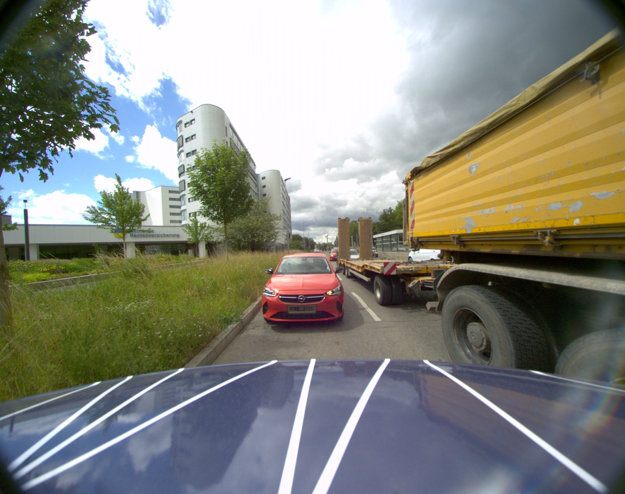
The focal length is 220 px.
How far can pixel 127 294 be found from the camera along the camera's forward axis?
5.33m

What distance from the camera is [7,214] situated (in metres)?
13.0

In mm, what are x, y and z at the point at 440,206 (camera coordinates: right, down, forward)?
(1512, -514, 2614)

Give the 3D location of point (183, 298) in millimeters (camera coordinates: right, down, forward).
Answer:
(-3339, 1257, 5610)

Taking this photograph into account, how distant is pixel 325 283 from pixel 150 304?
163 inches

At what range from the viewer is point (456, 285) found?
7.97ft

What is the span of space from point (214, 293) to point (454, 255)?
592 centimetres

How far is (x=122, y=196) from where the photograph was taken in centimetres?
1583

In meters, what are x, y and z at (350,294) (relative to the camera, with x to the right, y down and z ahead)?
(1.33, 1.61, 7.92)

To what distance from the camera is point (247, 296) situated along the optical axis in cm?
628

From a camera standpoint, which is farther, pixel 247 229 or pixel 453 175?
pixel 247 229

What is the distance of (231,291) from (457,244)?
5312 millimetres

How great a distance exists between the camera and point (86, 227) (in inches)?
1196

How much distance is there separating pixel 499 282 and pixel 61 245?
50.1 metres

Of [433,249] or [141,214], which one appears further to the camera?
[141,214]

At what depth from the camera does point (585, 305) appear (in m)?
1.41

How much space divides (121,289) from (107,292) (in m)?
0.39

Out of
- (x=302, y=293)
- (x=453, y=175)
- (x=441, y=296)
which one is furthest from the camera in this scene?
(x=302, y=293)

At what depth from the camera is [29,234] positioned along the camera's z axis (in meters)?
27.7

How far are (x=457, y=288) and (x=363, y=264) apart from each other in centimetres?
756

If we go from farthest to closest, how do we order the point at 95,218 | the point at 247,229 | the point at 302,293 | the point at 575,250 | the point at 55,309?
1. the point at 247,229
2. the point at 95,218
3. the point at 55,309
4. the point at 302,293
5. the point at 575,250

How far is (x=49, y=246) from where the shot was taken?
3378cm

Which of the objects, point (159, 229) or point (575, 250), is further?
point (159, 229)
